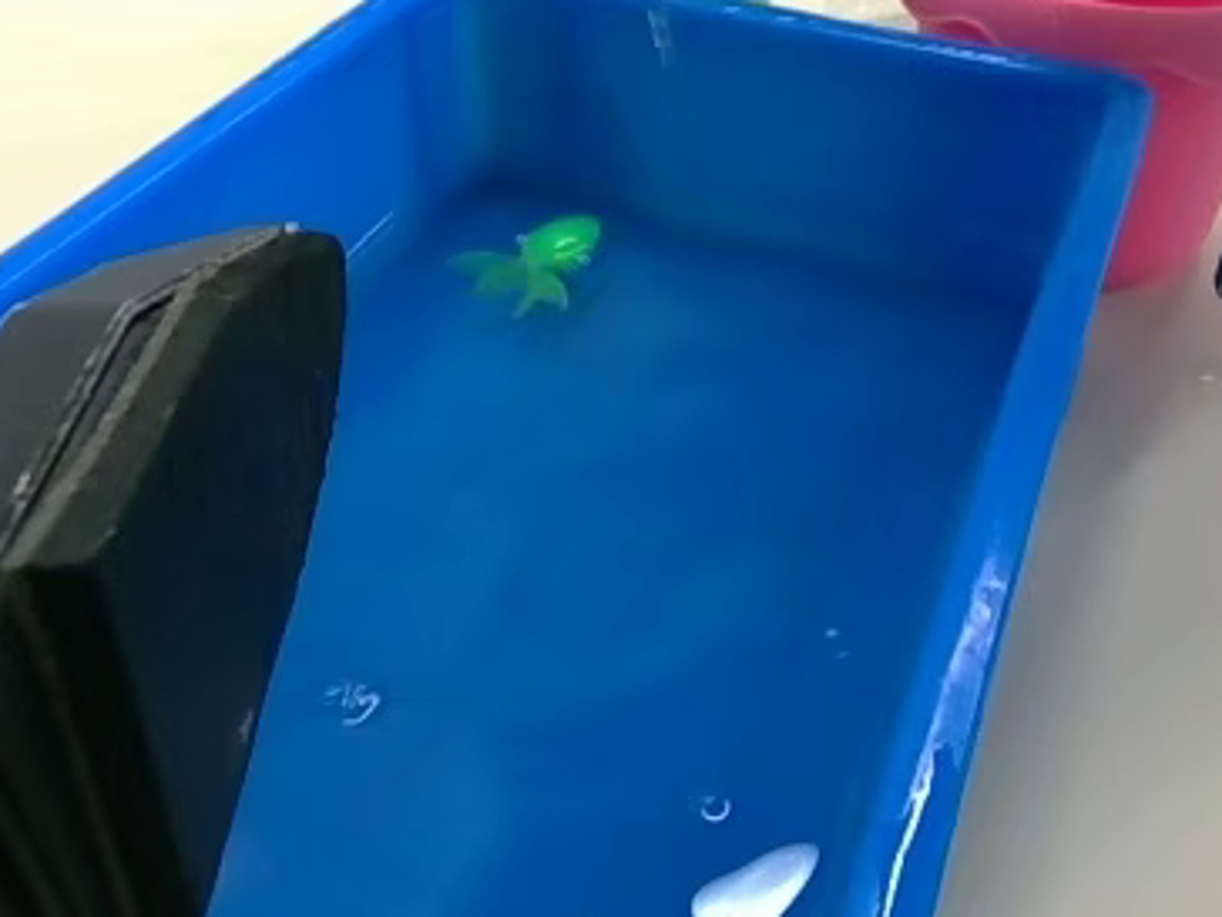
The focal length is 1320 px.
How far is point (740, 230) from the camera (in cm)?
35.8
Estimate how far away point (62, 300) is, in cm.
7.3
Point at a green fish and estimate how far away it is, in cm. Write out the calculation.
Location: (555, 250)
Edges: (477, 294), (593, 251)
Span in the image = sqrt((593 - 477)^2 + (294 - 251)^2) = 124 px
Physical span: about 3.4 cm
Depth = focal length * physical span / span in the image = 1320 * 3.4 / 124 = 36.2 cm
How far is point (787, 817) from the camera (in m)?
0.231
